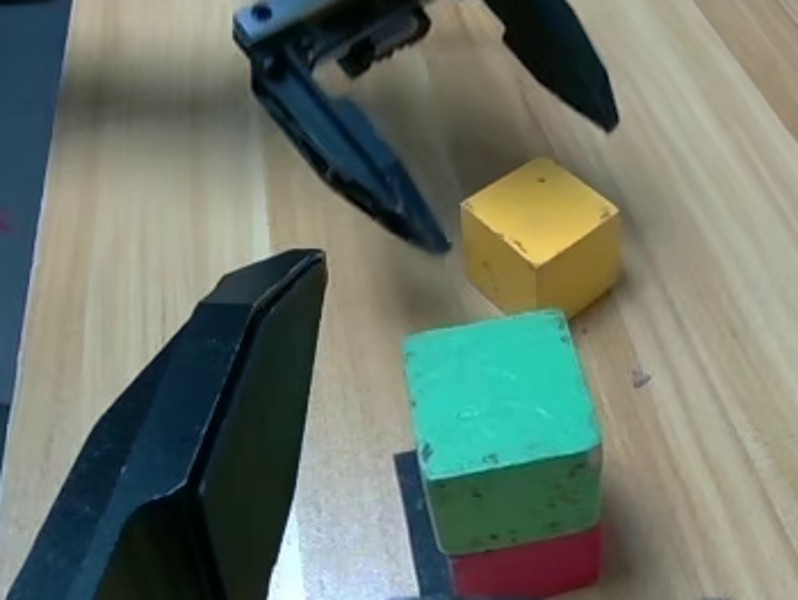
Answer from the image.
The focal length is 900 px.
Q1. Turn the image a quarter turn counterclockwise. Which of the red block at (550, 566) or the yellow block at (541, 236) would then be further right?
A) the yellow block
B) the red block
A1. B

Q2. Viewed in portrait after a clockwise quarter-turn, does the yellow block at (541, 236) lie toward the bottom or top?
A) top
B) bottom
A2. B

